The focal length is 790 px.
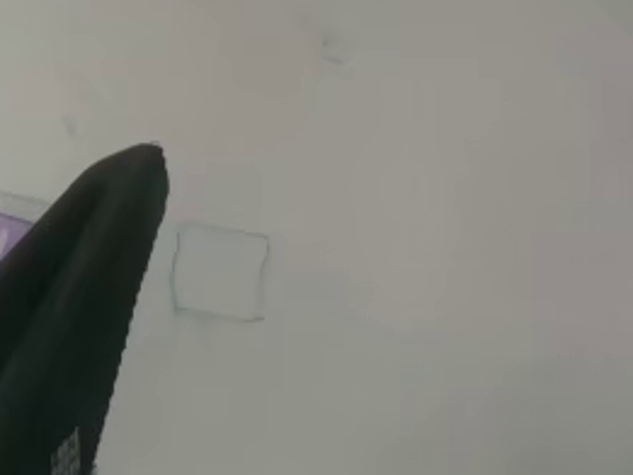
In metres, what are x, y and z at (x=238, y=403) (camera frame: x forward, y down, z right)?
(0.430, 0.088, -0.040)

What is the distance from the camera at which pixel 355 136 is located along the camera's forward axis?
17.55 inches

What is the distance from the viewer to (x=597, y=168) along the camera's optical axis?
446 millimetres

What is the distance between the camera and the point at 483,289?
1.436ft

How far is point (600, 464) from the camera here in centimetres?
42.8

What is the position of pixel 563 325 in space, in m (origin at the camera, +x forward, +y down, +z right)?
(0.436, 0.050, 0.141)

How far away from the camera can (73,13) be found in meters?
0.450

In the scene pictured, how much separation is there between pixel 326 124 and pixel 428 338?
13.2cm

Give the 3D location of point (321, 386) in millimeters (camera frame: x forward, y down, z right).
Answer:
(432, 80, 4)

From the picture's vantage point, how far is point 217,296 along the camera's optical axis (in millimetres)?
436

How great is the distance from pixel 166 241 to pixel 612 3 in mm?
297

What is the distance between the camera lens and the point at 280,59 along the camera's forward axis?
45.0 cm

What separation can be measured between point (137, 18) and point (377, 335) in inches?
8.77

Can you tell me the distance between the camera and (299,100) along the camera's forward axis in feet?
1.468

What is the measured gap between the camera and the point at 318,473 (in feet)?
1.401

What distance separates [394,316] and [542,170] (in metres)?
0.120

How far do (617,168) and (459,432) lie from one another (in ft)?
0.582

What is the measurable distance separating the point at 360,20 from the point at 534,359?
218mm
